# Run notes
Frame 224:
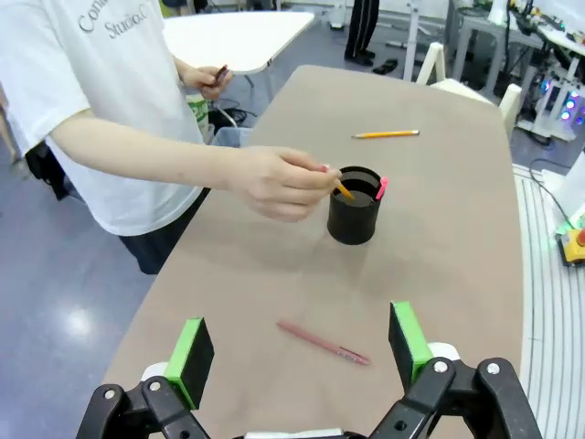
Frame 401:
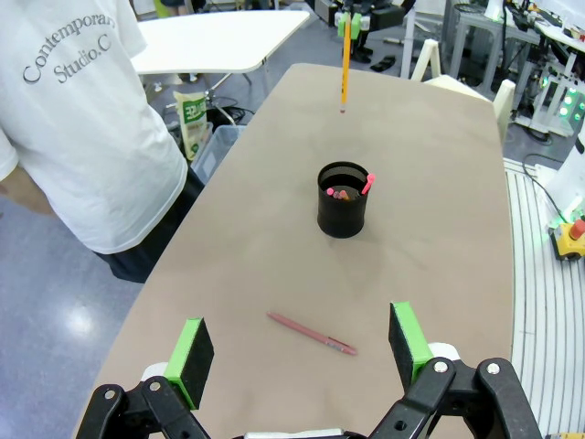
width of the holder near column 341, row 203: 0.074 metres
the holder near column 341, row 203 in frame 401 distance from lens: 0.482 metres
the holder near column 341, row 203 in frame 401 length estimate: 0.125 metres
